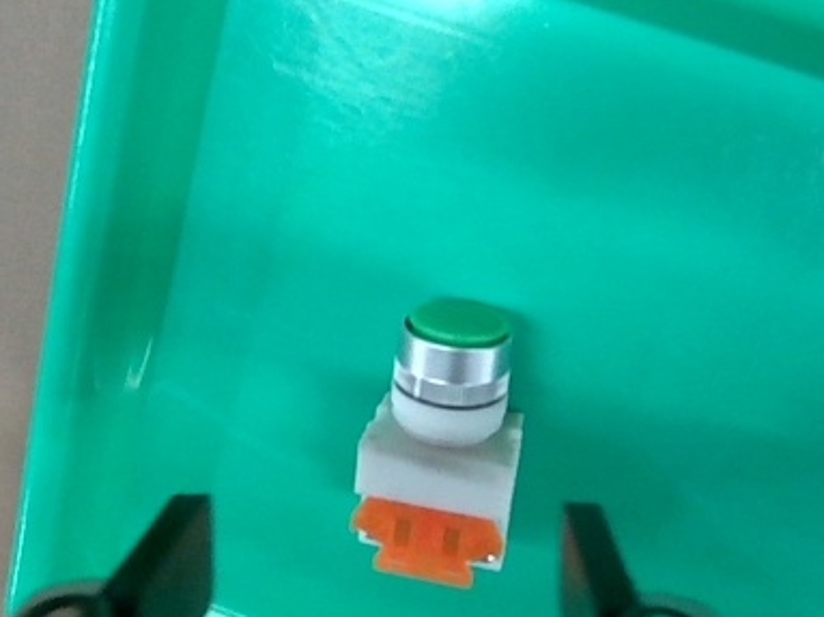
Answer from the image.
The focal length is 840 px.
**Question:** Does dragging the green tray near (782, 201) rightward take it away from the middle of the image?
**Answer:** yes

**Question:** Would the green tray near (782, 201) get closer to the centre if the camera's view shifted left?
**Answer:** no

